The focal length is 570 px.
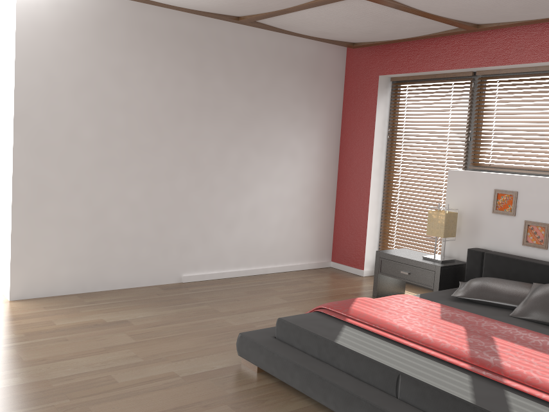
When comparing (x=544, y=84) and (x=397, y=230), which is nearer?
(x=544, y=84)

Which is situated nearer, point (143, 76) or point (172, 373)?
point (172, 373)

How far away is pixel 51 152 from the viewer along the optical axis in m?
4.43

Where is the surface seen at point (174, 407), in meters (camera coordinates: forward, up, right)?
(2.82, -0.99, -0.49)

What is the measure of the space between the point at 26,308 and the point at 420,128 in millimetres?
3916

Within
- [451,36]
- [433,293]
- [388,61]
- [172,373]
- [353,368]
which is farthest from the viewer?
[388,61]

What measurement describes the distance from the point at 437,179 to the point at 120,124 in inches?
118

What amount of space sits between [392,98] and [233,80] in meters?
1.72

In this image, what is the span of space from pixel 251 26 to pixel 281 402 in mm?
3691

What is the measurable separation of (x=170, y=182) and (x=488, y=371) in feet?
10.7

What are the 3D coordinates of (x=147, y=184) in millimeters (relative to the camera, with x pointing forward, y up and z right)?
(4960, 185, -1112)

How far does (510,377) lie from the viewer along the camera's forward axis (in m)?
2.59

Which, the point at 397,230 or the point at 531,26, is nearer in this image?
the point at 531,26

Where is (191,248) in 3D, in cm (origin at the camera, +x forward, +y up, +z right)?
(531, -39, -78)

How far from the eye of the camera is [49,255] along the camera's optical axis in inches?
178

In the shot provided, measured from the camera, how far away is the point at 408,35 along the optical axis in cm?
499

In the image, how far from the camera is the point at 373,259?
614cm

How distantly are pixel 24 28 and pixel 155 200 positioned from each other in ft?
5.65

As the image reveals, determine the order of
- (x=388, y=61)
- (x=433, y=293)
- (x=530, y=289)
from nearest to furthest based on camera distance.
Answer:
1. (x=530, y=289)
2. (x=433, y=293)
3. (x=388, y=61)

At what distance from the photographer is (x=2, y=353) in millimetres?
3333

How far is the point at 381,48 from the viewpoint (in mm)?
5828

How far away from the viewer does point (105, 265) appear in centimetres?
482

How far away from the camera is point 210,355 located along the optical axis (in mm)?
3524
